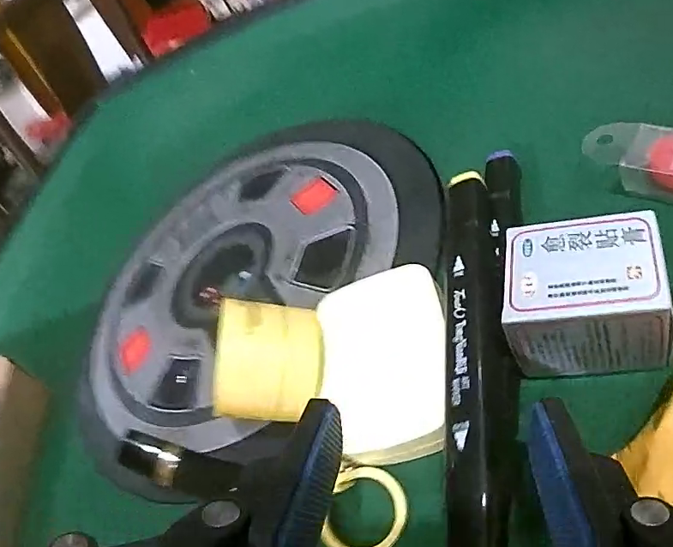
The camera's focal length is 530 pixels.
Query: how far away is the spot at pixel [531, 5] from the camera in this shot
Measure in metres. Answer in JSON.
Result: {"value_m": 0.307}
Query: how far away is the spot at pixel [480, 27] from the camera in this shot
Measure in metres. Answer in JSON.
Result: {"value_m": 0.314}
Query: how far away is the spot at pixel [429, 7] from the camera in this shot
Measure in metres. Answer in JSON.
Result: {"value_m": 0.370}
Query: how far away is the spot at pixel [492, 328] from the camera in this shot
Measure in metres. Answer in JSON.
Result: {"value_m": 0.144}
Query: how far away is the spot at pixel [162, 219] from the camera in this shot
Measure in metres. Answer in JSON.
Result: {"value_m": 0.339}
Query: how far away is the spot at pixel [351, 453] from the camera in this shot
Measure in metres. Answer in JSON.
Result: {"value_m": 0.153}
